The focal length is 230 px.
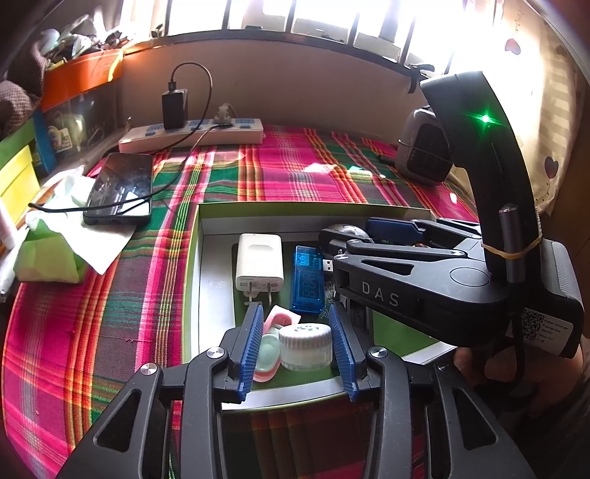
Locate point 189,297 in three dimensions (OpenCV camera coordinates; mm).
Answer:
(-62, 28, 122)

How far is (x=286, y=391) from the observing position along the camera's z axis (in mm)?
117

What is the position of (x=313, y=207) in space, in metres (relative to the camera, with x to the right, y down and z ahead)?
(0.017, -0.037, 0.191)

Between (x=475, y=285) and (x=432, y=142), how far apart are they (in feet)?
1.173

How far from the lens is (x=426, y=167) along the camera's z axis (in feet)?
1.101

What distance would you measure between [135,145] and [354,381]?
411mm

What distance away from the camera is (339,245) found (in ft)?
0.505

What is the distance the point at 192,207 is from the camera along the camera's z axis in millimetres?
211

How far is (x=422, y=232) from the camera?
0.152 m

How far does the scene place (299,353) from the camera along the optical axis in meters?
0.098

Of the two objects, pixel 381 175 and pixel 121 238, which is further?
pixel 381 175

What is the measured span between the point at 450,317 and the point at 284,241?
15.4 cm

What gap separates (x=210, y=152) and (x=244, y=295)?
0.806 ft

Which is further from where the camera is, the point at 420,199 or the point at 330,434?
the point at 420,199

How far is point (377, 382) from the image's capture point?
0.216ft

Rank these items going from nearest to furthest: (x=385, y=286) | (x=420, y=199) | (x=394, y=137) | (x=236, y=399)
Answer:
(x=236, y=399)
(x=385, y=286)
(x=420, y=199)
(x=394, y=137)

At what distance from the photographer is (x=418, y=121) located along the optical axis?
291 millimetres

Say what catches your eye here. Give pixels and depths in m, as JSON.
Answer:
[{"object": "small jar", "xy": [305, 347], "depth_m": 0.098}]
